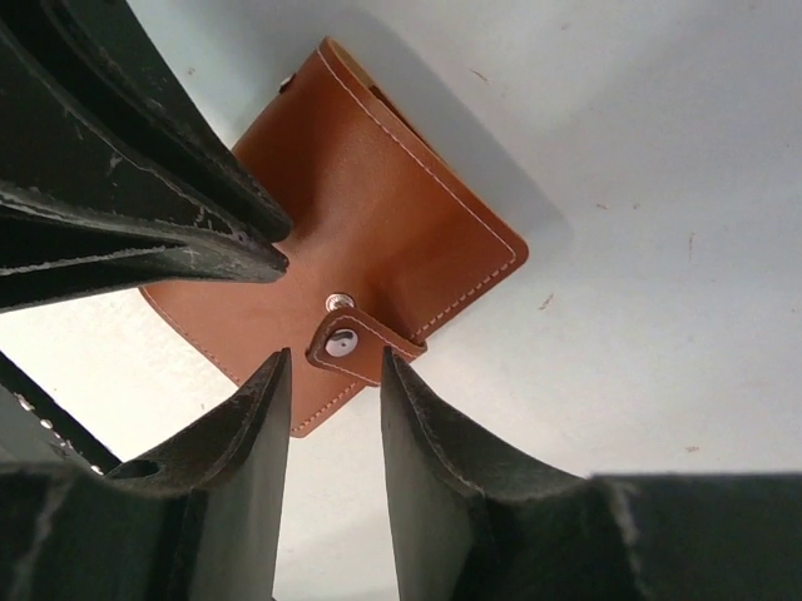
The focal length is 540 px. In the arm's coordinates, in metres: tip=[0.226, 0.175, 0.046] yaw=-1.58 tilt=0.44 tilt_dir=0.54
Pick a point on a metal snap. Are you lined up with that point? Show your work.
Metal snap: at (341, 343)
Going straight down, the gripper lands at: (339, 350)
Offset right in the image ≈ 0.000 m
Offset up in the image ≈ 0.001 m
Image right, in the arm's axes = (cos(yaw), sin(yaw)) = (cos(-1.58), sin(-1.58)) = (-0.009, -1.000)
Image up, in the arm's axes = (-sin(yaw), cos(yaw)) = (1.000, -0.009)
Move = offset right * image right + offset up * image up = 0.000 * (-0.009, -1.000) + 0.001 * (1.000, -0.009) = (0.001, 0.000) m
New position = tip + move = (0.226, 0.175) + (0.001, 0.000) = (0.227, 0.175) m
Length of the move = sqrt(0.001^2 + 0.000^2) = 0.001 m
Lined up (within 0.02 m)? 0.001 < 0.02, so yes
